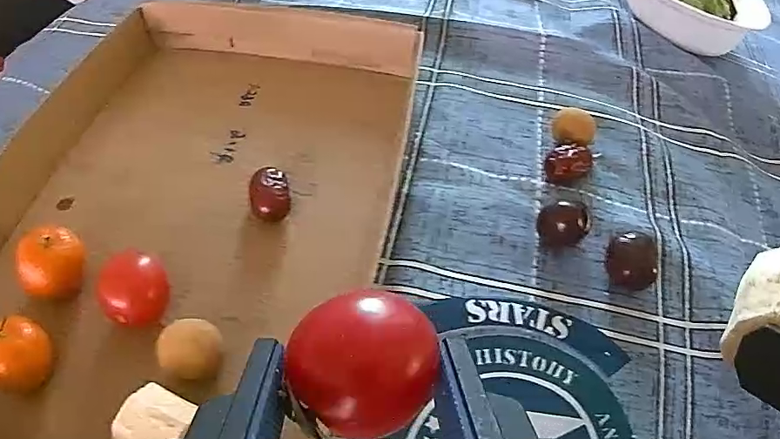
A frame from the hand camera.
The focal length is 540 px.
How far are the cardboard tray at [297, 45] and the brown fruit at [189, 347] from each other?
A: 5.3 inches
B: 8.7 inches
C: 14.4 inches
B
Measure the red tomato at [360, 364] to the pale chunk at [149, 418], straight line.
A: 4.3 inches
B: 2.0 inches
A
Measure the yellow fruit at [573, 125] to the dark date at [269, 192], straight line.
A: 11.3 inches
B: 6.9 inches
B
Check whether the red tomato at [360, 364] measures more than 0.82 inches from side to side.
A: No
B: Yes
B
